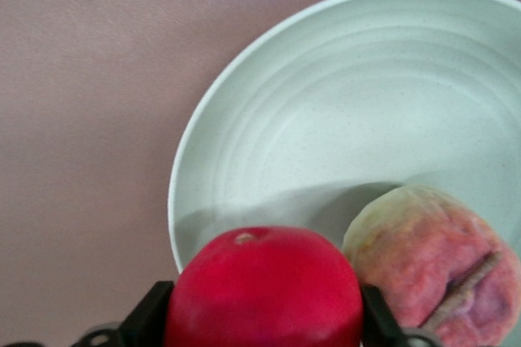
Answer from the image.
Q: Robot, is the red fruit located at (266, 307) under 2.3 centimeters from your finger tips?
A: no
